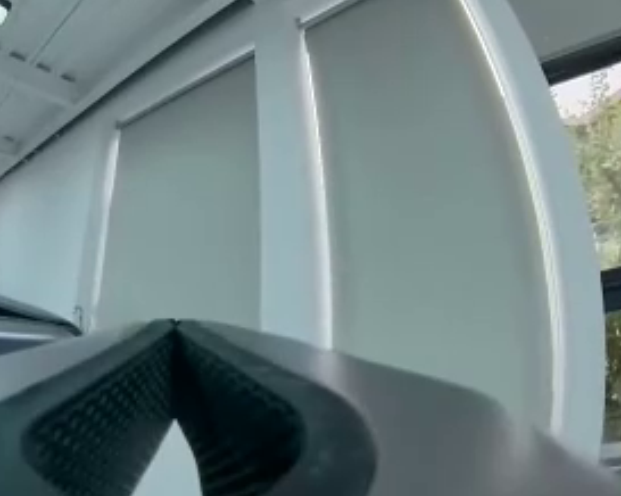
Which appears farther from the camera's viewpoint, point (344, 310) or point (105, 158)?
point (105, 158)

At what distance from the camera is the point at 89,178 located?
2057 mm

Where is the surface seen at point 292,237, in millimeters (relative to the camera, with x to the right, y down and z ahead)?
(-66, -37, 1328)

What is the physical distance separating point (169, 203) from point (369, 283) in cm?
114.4

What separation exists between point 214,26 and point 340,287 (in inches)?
61.30

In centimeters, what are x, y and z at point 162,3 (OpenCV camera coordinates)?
(-77.2, -138.4, 149.2)

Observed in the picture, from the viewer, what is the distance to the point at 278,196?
136.8 cm

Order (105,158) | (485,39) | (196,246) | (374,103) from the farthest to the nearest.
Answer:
(105,158), (196,246), (374,103), (485,39)

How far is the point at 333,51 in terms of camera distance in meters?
1.465

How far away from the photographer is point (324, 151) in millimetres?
1467

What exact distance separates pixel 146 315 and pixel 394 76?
1706mm

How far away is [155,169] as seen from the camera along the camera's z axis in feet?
6.231

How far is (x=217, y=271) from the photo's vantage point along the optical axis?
1616mm

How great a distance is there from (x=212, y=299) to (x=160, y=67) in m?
1.519

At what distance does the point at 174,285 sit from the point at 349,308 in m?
0.903

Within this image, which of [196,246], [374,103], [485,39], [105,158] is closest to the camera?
[485,39]

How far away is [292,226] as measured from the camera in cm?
133.4

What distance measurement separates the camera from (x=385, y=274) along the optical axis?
4.338ft

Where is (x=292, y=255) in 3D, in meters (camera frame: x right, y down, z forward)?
(-0.066, 0.030, 1.322)

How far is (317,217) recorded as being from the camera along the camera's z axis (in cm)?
138.7

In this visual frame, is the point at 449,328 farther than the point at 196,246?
No

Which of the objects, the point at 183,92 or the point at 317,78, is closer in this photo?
the point at 317,78

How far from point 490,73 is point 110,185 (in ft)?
7.453
